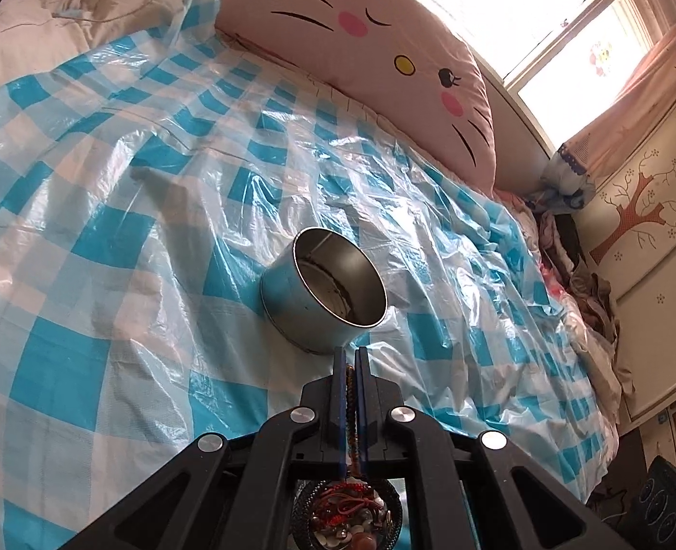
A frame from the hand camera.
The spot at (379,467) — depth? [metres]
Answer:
0.064 metres
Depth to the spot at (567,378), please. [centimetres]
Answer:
55.7 centimetres
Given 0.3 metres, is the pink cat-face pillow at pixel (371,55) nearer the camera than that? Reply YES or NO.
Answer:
NO
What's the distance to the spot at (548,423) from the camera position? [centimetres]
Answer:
31.2 centimetres
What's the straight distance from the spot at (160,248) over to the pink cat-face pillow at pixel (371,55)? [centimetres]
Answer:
80.3 centimetres
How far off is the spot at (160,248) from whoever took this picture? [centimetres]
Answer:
19.0 centimetres
